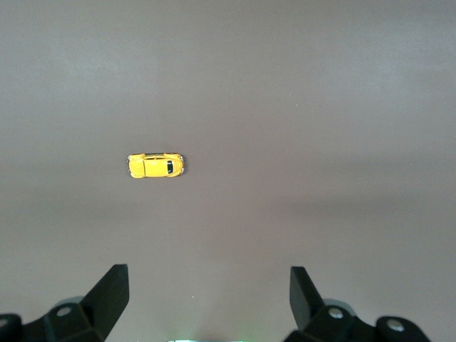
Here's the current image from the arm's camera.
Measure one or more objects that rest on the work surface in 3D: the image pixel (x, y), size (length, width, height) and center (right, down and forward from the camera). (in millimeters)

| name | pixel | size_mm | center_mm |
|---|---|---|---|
| yellow toy car | [142, 165] | [106, 44, 35] | [-138, -13, 536] |

